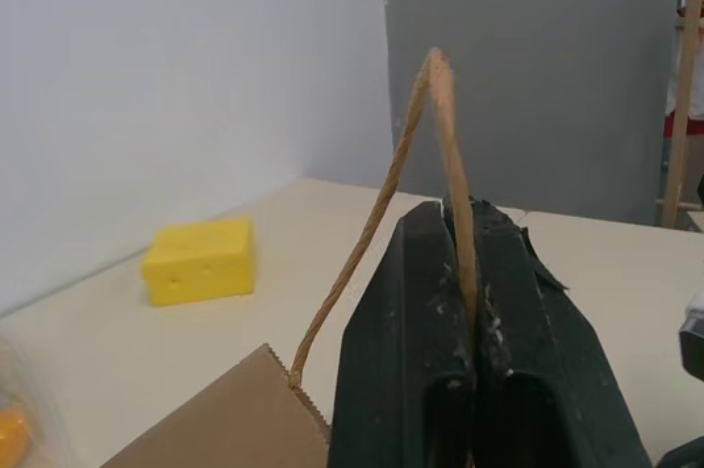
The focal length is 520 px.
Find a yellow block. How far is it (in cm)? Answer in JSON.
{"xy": [199, 260], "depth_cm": 50.7}
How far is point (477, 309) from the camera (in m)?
0.06
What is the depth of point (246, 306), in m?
0.50
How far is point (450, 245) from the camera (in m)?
0.07
